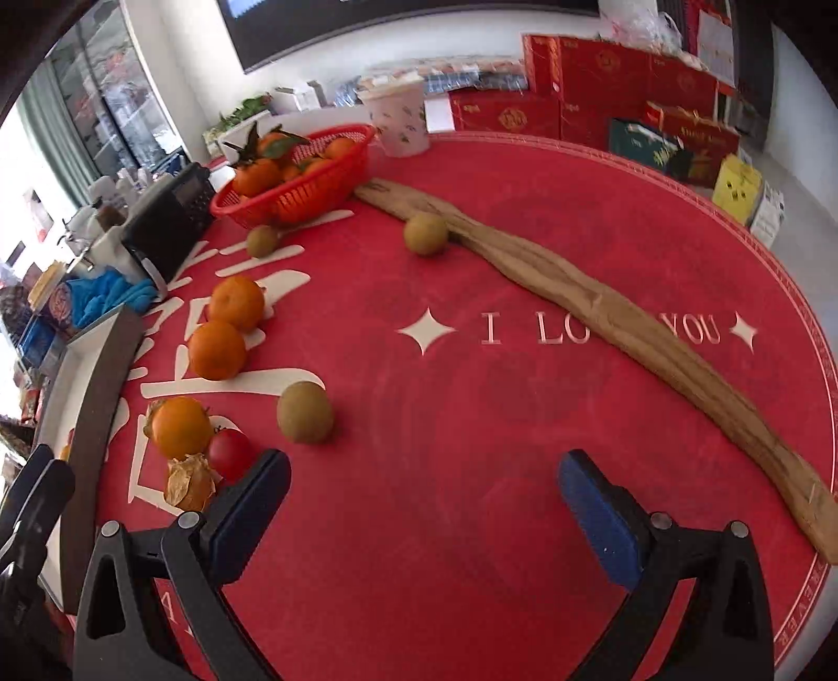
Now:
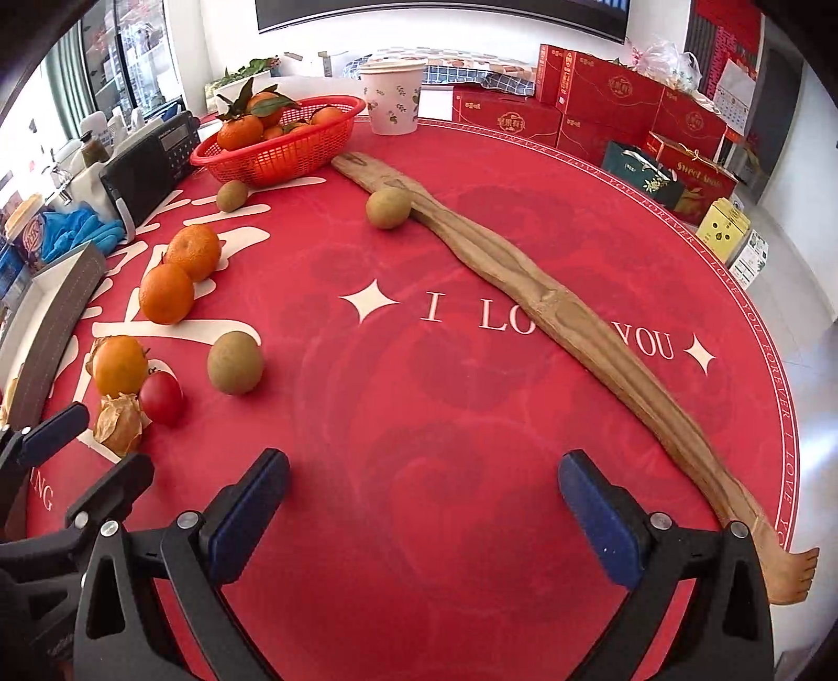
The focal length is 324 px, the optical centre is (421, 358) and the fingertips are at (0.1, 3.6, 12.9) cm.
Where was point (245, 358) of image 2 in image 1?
[313, 406]
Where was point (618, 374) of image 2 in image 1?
[674, 368]
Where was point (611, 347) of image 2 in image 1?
[663, 341]
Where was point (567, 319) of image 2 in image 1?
[618, 320]
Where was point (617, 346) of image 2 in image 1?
[669, 339]
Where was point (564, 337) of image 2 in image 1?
[619, 339]
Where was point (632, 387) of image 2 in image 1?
[689, 378]
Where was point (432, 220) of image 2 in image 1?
[470, 239]
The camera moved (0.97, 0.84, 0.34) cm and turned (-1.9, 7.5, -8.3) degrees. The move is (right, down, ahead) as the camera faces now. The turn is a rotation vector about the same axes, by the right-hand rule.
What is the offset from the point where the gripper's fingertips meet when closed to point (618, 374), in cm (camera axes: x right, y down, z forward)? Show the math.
Match in image 1: (674, 368)
Lens distortion: too large to triangulate
Depth by eye ≈ 12.5 cm
Right of the camera ≈ 8.7 cm
Down from the camera ≈ 0.7 cm
From the fingertips = (right, down, depth) - fingertips = (8.7, 0.7, 12.5) - (0.1, 3.6, 12.9) = (8.6, -2.9, -0.4) cm
Between the fingers? no
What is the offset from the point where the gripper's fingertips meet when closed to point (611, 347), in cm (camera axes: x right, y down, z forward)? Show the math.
Match in image 1: (663, 341)
Lens distortion: too large to triangulate
Depth by eye ≈ 13.2 cm
Right of the camera ≈ 8.8 cm
Down from the camera ≈ -0.5 cm
From the fingertips = (right, down, depth) - fingertips = (8.8, -0.5, 13.2) - (0.1, 3.6, 12.9) = (8.7, -4.1, 0.3) cm
Between the fingers? no
